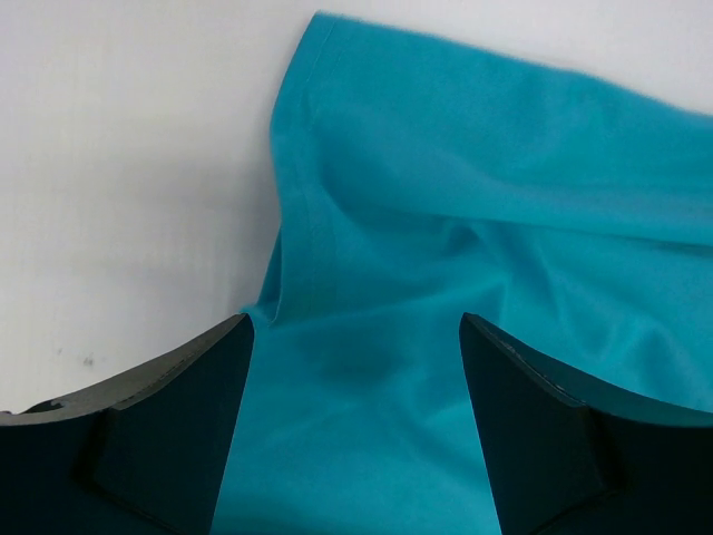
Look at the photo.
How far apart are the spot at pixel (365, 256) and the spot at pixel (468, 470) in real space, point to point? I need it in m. roughly 0.103 m
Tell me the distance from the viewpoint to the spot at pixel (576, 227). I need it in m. roughly 0.194 m
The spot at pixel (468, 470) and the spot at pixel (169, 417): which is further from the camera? the spot at pixel (468, 470)
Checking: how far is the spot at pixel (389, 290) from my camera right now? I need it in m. roughly 0.186 m
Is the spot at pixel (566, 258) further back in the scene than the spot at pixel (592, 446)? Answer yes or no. yes
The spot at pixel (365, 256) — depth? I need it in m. roughly 0.183 m
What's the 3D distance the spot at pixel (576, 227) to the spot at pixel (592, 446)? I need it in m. roughly 0.149 m
